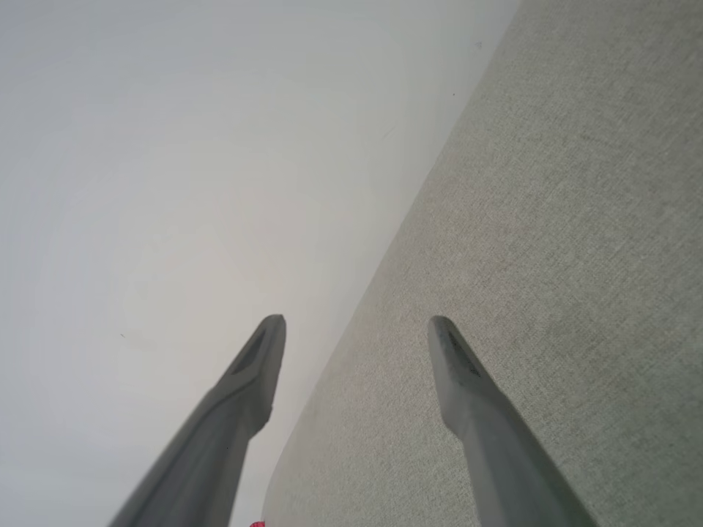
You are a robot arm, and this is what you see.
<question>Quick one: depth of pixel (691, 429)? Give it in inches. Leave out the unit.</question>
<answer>4.5</answer>
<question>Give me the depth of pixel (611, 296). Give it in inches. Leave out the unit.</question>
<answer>5.8</answer>
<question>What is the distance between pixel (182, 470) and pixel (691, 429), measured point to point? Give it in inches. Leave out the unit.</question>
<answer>5.9</answer>
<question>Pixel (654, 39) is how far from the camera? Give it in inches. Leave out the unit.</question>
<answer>6.2</answer>
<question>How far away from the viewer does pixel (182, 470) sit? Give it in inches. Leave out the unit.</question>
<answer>2.5</answer>
